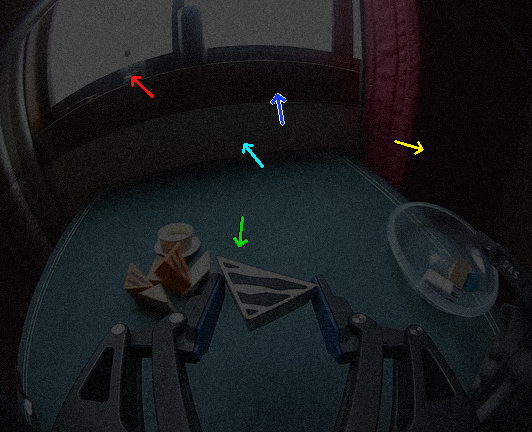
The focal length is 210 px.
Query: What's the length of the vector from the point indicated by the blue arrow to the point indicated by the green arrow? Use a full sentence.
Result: The vector from the point indicated by the blue arrow to the point indicated by the green arrow has a length of 39.8 cm.
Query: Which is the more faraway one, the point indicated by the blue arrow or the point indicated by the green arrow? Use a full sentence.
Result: As for the point indicated by the blue arrow and the point indicated by the green arrow, the farther away is the point indicated by the blue arrow.
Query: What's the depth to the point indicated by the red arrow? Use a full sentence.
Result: The point indicated by the red arrow lies at roughly 33.1 cm from the camera.
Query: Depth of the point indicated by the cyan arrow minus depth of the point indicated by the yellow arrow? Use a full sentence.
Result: Along the optical axis, the point indicated by the cyan arrow is offset behind the point indicated by the yellow arrow by 20.4 cm.
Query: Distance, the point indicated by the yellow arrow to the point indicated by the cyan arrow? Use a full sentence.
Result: The point indicated by the yellow arrow and the point indicated by the cyan arrow sit about 44.2 cm from each other.
